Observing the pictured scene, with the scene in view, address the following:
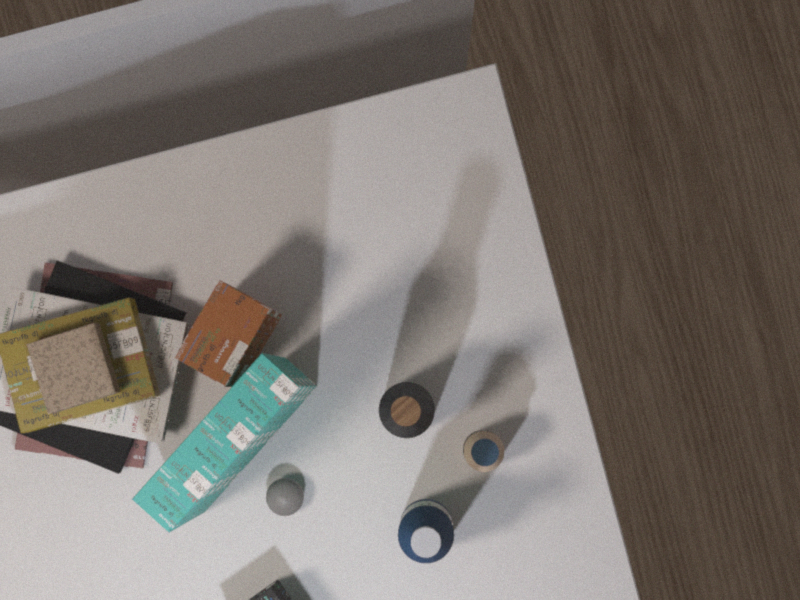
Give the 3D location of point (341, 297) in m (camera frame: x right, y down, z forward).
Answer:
(-0.067, -0.003, 2.117)

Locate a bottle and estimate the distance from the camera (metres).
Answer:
(483,450), 2.007 metres

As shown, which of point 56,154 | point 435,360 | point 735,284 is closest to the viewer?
point 435,360

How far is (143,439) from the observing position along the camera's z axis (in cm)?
205.3

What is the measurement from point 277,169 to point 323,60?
14.90 inches

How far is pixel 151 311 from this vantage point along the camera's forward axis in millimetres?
2085

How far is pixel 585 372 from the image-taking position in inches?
116.23

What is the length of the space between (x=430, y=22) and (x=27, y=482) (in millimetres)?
782

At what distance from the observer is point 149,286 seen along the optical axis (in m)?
2.109

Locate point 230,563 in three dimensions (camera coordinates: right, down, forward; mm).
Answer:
(-192, 298, 2105)

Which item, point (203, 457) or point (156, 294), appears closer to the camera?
point (203, 457)

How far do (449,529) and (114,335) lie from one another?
419 mm

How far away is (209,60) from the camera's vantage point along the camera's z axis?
7.440 ft

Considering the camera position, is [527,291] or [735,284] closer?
[527,291]

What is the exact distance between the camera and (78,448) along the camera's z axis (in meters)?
2.079

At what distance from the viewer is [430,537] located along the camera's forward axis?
1.873m

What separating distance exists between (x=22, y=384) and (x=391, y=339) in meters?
0.414

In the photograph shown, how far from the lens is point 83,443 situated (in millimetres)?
2079
